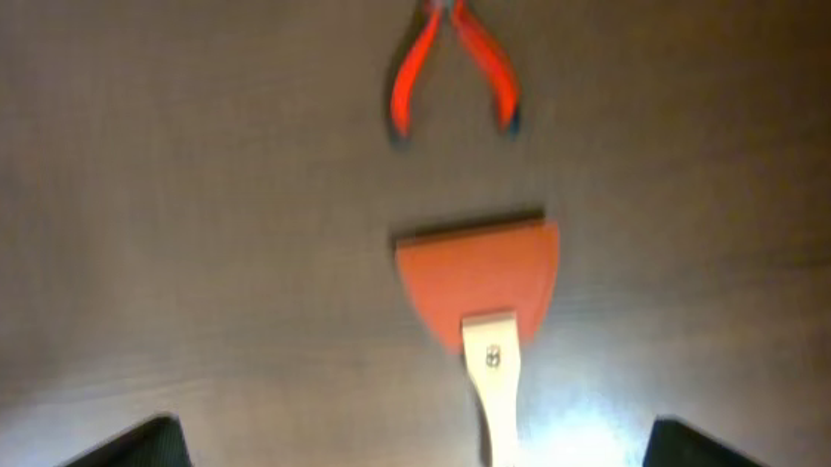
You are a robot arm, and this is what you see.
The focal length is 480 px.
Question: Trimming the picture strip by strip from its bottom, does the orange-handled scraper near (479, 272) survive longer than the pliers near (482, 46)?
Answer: no

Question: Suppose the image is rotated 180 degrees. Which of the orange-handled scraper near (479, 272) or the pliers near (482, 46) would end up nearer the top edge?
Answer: the orange-handled scraper

